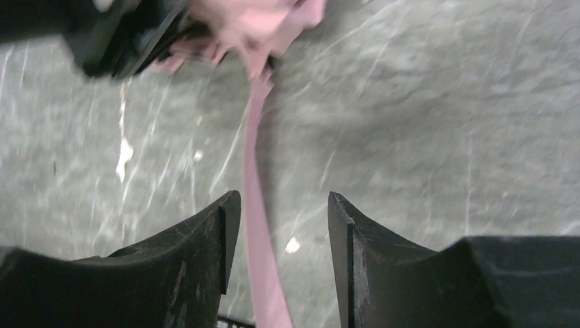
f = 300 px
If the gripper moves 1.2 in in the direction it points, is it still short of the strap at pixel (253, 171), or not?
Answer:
Yes.
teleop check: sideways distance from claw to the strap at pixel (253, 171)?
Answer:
Left: 2.7 cm.
